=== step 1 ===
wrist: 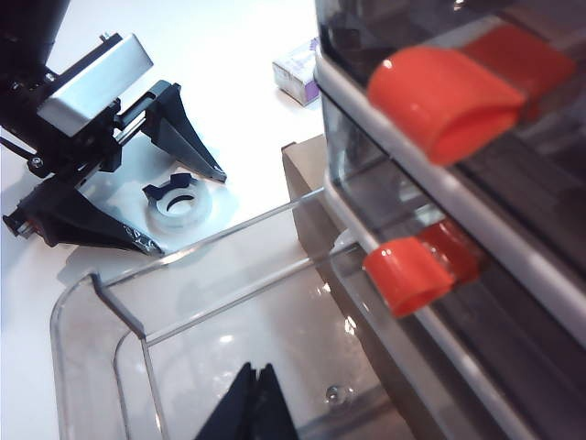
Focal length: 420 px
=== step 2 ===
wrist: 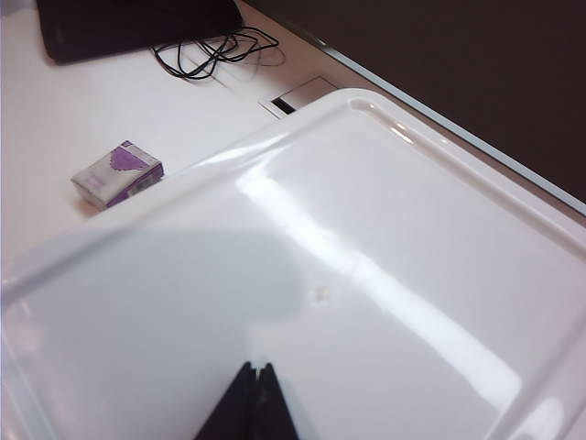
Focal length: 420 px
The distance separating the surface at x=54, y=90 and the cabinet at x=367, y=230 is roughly 442 mm.
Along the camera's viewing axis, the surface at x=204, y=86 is 561 mm out.
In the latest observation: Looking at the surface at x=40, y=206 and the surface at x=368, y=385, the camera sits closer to the surface at x=368, y=385.
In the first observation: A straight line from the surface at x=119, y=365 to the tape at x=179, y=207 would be 130 mm long.
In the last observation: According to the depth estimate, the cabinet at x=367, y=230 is 429 mm from the camera.
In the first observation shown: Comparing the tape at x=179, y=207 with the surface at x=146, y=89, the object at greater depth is the surface at x=146, y=89.
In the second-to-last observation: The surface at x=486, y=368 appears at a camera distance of 103 mm.
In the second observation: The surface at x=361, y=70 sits 574 mm from the camera.
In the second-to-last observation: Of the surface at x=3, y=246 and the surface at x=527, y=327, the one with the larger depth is the surface at x=3, y=246.
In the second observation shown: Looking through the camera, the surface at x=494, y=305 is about 389 mm away.
